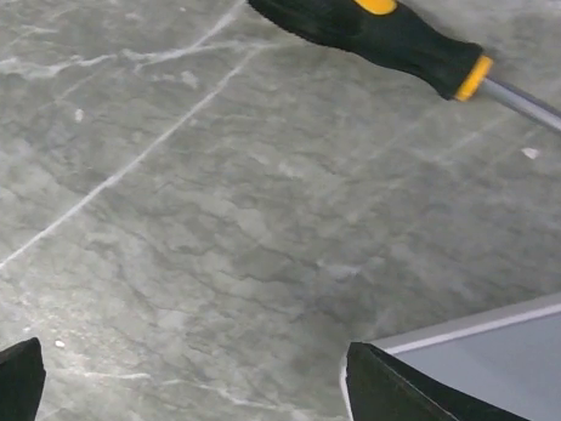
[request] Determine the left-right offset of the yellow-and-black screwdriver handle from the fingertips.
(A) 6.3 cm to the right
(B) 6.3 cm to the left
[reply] (A) 6.3 cm to the right
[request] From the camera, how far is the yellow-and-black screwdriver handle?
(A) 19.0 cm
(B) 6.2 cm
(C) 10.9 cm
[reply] (A) 19.0 cm
